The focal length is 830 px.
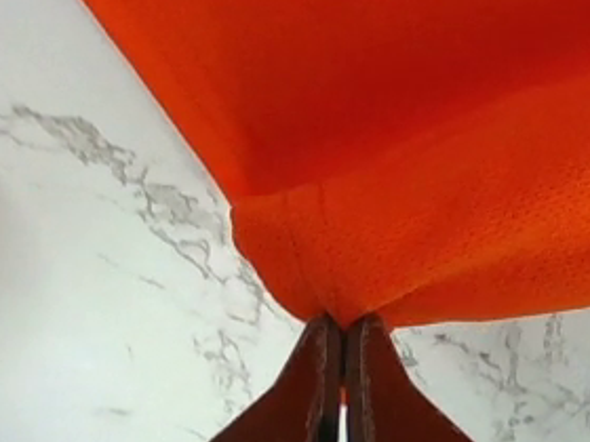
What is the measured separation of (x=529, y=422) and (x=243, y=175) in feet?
0.418

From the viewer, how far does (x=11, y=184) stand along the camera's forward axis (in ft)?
0.793

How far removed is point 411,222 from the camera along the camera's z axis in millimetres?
150

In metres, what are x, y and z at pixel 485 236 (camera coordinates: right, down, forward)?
(0.035, 0.003, 0.149)

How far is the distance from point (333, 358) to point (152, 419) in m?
0.168

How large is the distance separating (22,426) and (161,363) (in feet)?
0.174

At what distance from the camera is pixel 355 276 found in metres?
0.148

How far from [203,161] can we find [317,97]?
0.037 metres

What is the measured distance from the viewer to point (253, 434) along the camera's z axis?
91mm

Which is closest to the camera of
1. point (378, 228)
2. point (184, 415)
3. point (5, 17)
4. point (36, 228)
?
point (378, 228)

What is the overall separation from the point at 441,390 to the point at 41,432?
0.433 feet

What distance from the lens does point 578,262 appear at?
0.150 m

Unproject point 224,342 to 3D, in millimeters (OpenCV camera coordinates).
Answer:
(-22, 38, 261)

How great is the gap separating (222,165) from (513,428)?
0.131 m

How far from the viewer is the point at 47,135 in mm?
235

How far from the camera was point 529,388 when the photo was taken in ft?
0.867

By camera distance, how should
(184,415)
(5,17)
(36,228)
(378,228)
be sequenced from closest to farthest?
1. (378,228)
2. (5,17)
3. (36,228)
4. (184,415)

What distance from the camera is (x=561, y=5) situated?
0.694 feet

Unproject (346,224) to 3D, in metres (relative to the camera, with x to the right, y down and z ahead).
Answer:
(0.010, 0.001, 0.151)

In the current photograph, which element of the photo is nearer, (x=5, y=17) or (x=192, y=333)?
(x=5, y=17)

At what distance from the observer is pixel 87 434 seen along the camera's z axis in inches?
10.87

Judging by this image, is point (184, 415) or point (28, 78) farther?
point (184, 415)
